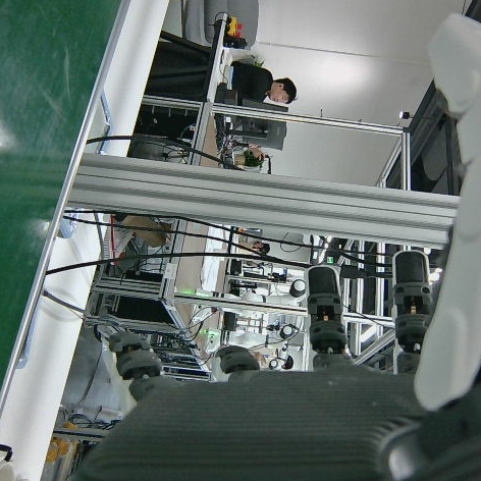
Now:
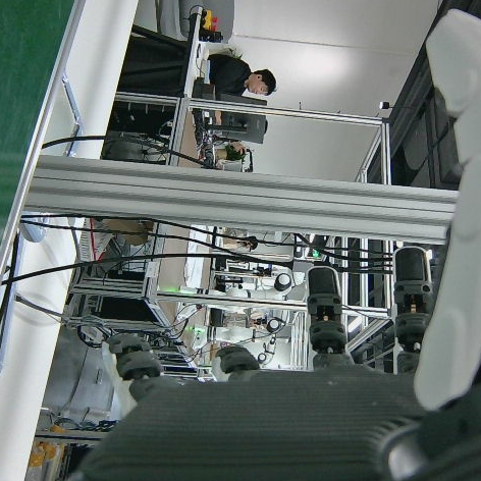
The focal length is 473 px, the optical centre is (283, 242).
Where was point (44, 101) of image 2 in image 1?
[89, 100]
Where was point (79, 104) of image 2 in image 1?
[110, 105]
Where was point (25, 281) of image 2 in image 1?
[52, 277]
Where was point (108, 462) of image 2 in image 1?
on the gripper
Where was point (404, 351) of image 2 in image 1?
on the gripper
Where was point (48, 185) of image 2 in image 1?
[85, 182]
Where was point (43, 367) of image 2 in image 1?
[64, 362]
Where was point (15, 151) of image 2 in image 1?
[63, 146]
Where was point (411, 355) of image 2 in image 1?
on the gripper
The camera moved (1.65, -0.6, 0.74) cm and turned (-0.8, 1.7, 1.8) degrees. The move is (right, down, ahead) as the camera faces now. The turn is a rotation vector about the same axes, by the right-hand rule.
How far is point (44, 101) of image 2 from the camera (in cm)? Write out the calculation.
Match in image 1: (89, 100)
Lens distortion: small
Corrected for the turn = (89, 100) rotated by (0.8, -1.7, -1.8) degrees = (67, 97)
Disparity in x = 67 - 44 = 23 px
Pixels from centre = 67 - 283 = -216 px
Depth = (focal length * move right - pixels from centre * move ahead) / disparity = (473 * 1.65 - (-216) * 0.74) / 23 = (780.45 - (-159.84)) / 23 = 940.29 / 23 = 40.9 cm
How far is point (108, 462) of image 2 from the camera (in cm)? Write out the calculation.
Match in image 1: it moves with the camera, so can't triangulate
Estimated depth ≈ 8.9 cm
